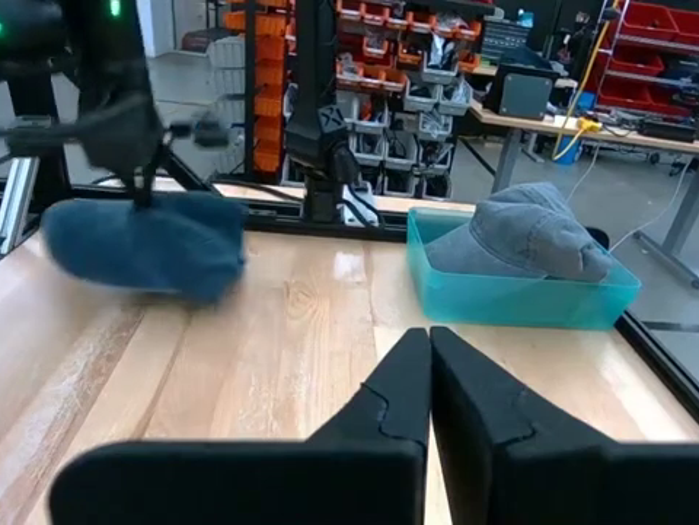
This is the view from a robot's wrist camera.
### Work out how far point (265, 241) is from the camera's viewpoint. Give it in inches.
Approx. 26.2 in

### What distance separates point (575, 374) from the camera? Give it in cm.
Approx. 46.9 cm

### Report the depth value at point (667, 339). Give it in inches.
Approx. 80.7 in

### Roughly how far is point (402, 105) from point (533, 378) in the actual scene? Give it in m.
Approx. 1.952 m

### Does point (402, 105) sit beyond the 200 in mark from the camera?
Nope

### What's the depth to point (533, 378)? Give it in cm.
Approx. 46.0 cm

